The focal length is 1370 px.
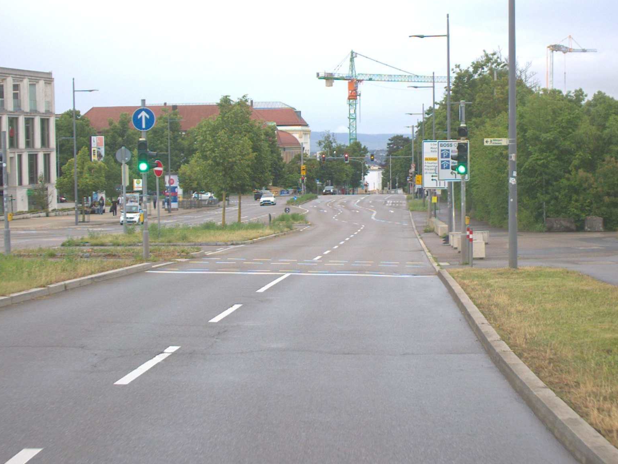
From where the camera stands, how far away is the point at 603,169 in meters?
67.6

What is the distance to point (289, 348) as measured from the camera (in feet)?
46.2

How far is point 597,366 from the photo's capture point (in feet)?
38.1

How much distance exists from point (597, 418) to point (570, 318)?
7112 mm

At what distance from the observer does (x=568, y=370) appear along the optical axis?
461 inches

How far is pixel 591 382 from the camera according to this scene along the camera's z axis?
35.6ft

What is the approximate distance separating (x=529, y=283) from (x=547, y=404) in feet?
44.3

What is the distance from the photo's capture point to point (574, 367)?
12.0 metres

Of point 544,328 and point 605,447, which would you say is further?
point 544,328

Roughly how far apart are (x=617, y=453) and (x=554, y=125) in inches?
2503

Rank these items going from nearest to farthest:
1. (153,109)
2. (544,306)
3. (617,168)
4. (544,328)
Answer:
(544,328) < (544,306) < (153,109) < (617,168)

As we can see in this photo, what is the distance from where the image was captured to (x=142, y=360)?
42.4ft

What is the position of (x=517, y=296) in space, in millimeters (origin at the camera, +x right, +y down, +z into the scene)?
(3080, 953, 20365)

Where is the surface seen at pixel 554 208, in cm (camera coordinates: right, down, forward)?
(1234, -116, 6910)

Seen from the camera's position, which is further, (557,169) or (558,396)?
(557,169)

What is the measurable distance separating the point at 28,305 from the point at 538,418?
419 inches

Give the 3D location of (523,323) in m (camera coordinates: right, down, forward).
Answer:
(2.47, 1.05, 15.85)

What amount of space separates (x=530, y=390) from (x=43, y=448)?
4.32 meters

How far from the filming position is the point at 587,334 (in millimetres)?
14444

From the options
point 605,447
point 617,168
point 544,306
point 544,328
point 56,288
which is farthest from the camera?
point 617,168

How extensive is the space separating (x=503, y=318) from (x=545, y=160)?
174 ft

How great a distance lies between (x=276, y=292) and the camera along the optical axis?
22.5 metres

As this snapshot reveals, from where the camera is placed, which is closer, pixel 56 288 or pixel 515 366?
pixel 515 366
